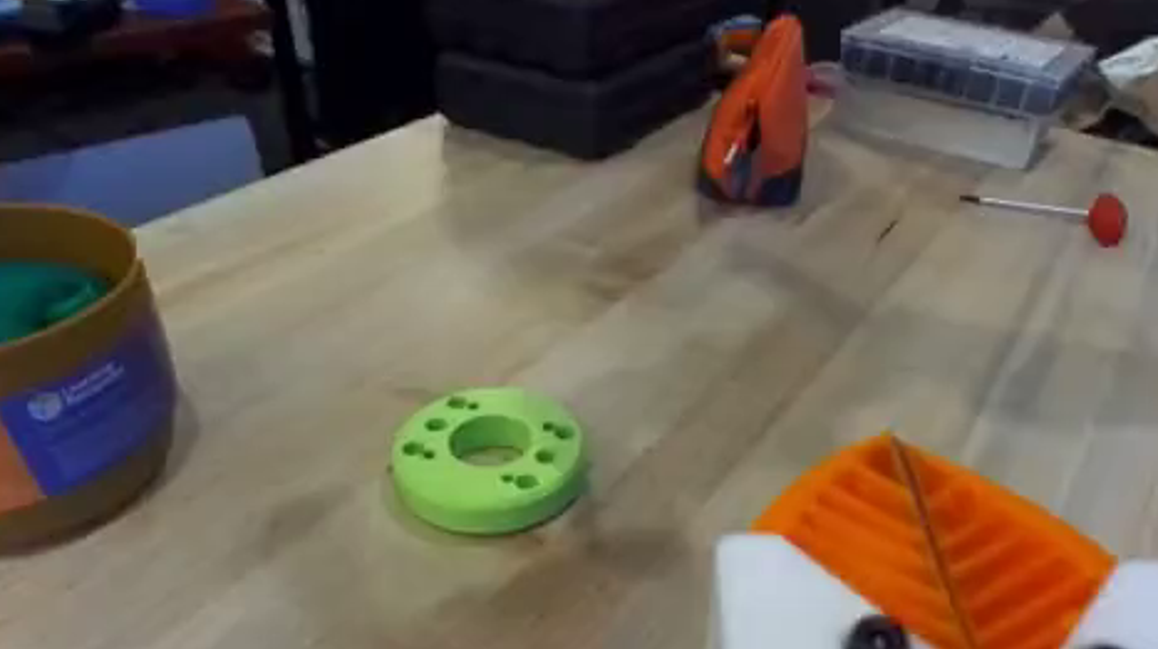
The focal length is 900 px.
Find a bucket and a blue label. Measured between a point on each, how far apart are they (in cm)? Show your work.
Bucket: at (28, 422), depth ≈ 33.8 cm
Blue label: at (83, 417), depth ≈ 35.3 cm
Difference in the image plane ≈ 1.1 cm
Depth difference = 35.3 − 33.8 = 1.5 cm
Total distance = √(difference in the image plane² + depth difference²) = √(1.1² + 1.5²) = 1.9 cm
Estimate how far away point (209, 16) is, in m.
1.386
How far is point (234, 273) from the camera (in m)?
0.566
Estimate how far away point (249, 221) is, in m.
0.622
